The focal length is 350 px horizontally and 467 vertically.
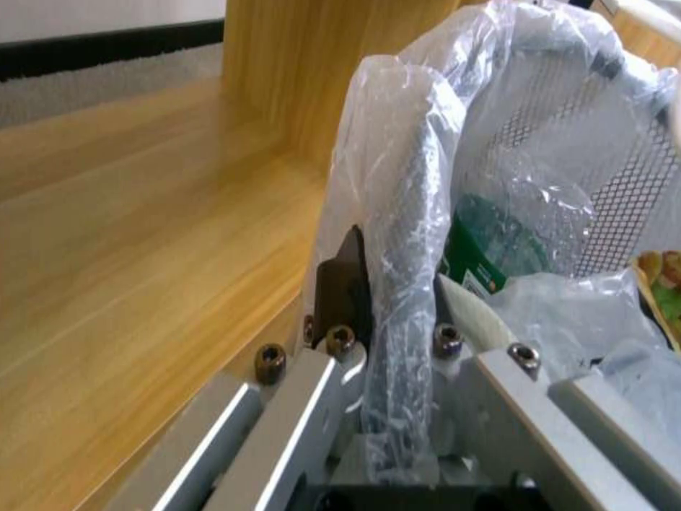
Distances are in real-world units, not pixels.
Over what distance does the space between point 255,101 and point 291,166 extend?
0.14 m

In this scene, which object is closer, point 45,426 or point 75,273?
point 45,426

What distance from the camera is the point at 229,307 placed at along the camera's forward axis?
1.386 feet

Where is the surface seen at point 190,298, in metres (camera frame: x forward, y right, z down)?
(0.412, -0.177, 0.038)

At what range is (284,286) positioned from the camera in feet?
1.53

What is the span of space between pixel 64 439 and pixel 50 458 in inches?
0.52

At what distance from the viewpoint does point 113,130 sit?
529mm

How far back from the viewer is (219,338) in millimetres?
397

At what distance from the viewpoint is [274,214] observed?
0.54m

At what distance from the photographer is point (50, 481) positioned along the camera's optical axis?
281mm

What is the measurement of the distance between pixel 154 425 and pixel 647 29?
1.23 metres

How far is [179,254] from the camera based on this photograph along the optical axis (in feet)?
1.45

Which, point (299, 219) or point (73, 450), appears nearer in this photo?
point (73, 450)

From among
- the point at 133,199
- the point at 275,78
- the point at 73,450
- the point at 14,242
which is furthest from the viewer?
the point at 275,78

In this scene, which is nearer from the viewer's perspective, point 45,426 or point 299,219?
point 45,426

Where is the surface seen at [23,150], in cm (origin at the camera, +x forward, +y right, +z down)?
(45.6, -41.9, -10.4)

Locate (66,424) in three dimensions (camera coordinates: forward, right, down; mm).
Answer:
(306, -244, 112)

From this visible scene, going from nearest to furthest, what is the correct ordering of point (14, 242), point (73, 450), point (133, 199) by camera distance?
point (73, 450) → point (14, 242) → point (133, 199)

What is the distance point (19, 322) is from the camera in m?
0.34

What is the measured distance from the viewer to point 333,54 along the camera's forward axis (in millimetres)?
558

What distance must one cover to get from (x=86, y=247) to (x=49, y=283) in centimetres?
4.9

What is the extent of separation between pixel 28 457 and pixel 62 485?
0.112 feet

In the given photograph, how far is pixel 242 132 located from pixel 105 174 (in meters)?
0.23
